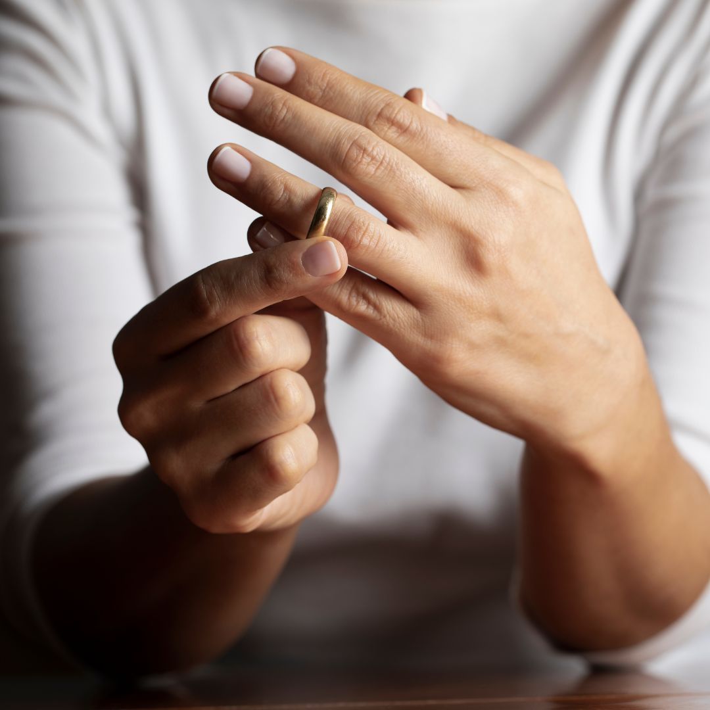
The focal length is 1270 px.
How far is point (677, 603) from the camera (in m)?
0.572
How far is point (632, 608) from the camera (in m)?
0.569
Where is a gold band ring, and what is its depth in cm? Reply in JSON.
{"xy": [322, 213], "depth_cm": 40.7}
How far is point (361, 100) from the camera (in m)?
0.443
